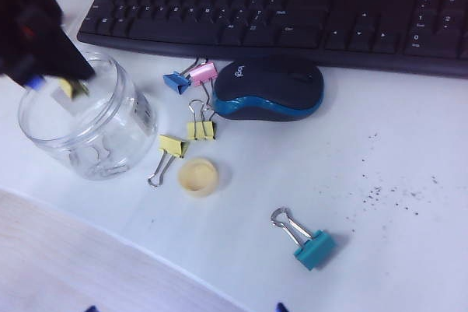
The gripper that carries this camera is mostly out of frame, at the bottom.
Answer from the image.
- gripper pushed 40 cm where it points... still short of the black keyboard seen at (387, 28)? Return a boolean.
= false
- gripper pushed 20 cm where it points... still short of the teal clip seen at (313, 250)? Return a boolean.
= false
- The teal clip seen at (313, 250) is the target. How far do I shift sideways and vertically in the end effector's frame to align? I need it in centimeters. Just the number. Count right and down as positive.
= [6.7, 8.7]
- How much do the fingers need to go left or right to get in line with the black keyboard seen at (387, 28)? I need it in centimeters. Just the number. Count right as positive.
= 13.9
